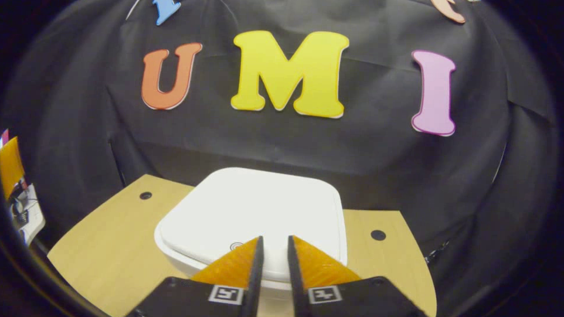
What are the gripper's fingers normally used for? They are used for grasping and holding objects.
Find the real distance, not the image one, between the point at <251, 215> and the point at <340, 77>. 46.7 cm
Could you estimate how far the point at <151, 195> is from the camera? 57.1 cm
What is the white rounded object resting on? A light wooden board
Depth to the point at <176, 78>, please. 54.3 cm
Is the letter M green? No, the letter M is yellow.
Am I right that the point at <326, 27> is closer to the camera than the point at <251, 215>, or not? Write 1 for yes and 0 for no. 0
